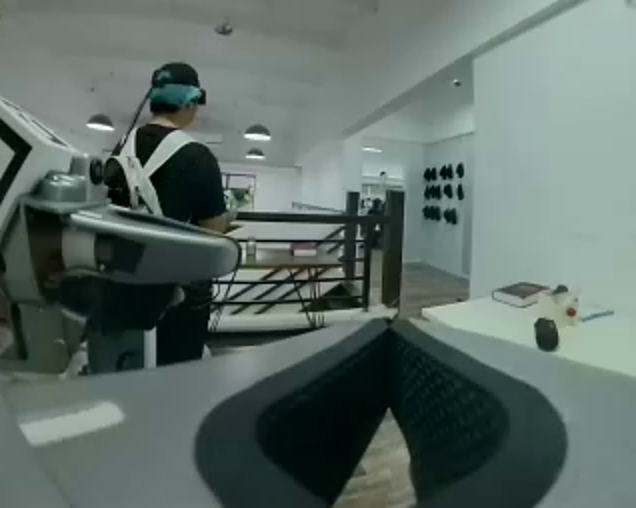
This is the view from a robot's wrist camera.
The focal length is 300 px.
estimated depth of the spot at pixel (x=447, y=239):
4.63 m.
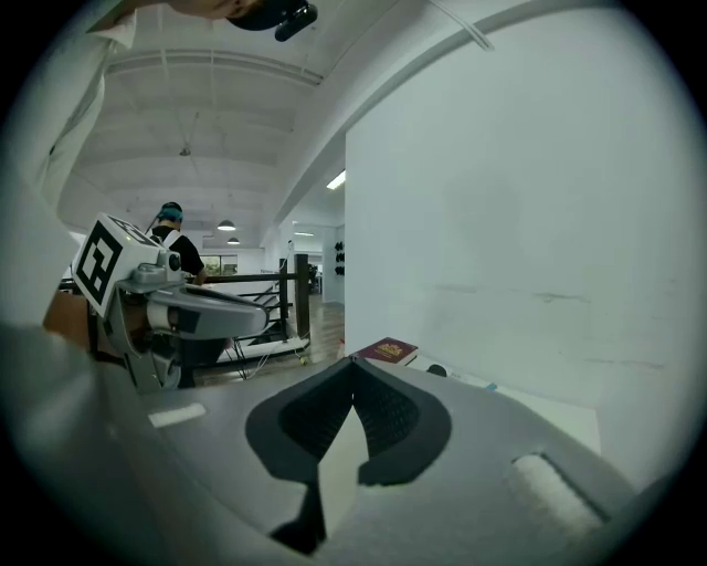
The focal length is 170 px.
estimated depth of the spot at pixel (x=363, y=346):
0.91 m.
